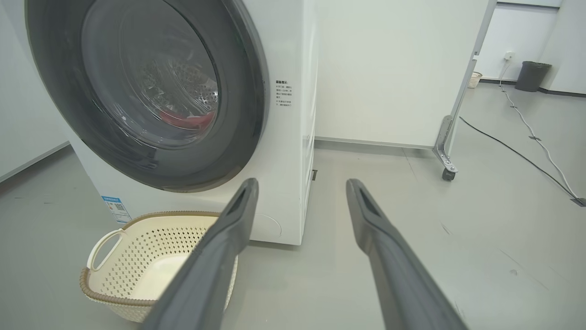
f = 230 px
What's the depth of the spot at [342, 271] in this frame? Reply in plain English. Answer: The spot at [342, 271] is at a depth of 61cm.
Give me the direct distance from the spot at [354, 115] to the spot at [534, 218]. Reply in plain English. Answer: The spot at [354, 115] and the spot at [534, 218] sit about 77cm from each other.
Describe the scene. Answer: A white front-loading washing machine with a dark round door stands on a grey floor, with a cream perforated basket in front of it. Behind it is a white panel on a wheeled stand, and cables run across the floor near a dark bin in the background. Two grey gripper fingers reach in from the bottom of the view.
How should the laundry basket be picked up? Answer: Grip it by its handle or rim and lift it slowly, keeping it level.
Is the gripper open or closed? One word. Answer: Open
